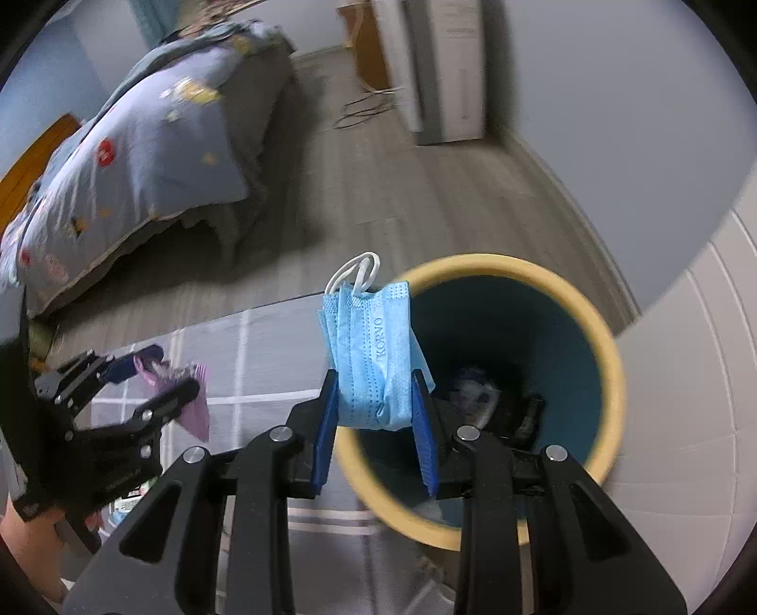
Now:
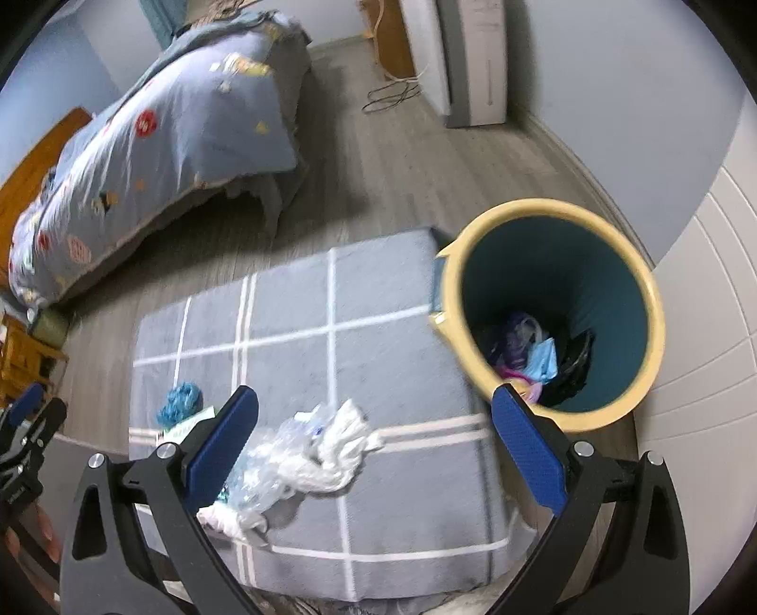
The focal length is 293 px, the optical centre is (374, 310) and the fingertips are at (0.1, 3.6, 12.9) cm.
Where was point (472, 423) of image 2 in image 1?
[359, 519]
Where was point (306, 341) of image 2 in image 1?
[216, 410]
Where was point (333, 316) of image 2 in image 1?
[241, 387]
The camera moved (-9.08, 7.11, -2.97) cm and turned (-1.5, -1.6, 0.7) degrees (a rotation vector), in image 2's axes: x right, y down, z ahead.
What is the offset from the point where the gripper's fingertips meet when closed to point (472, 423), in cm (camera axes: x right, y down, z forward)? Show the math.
Match in image 1: (359, 519)
Lens distortion: too large to triangulate
Depth by eye ≈ 23.6 cm
Right of the camera ≈ 8.8 cm
Down from the camera ≈ 10.1 cm
Offset = (right, down, depth) - fingertips = (8.8, 10.1, 23.6) - (0.1, 3.6, 12.9) = (8.7, 6.5, 10.7) cm
Would closing now pinch that exact spot? no
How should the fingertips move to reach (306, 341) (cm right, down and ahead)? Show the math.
Match in image 1: (216, 410)
Lens distortion: too large to triangulate
Depth by eye ≈ 31.7 cm
Right of the camera ≈ -7.5 cm
Down from the camera ≈ 3.5 cm
Offset = (right, down, depth) - fingertips = (-7.5, 3.5, 31.7) - (0.1, 3.6, 12.9) = (-7.6, -0.1, 18.8) cm
Would closing now pinch that exact spot? no
